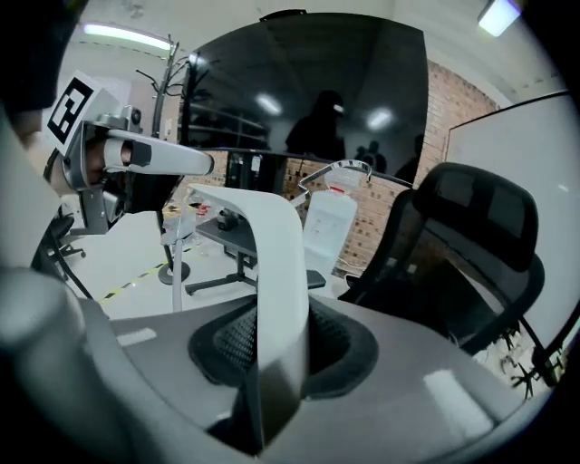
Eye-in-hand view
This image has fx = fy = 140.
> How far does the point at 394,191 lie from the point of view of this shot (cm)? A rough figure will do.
Maybe 92 cm.
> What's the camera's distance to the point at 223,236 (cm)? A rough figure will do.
Maybe 58 cm.
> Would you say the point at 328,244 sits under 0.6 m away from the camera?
no
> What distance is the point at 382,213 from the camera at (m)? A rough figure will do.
Its depth is about 1.01 m.
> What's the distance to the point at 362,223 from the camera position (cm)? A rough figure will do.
Roughly 111 cm.
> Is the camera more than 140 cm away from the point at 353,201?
no
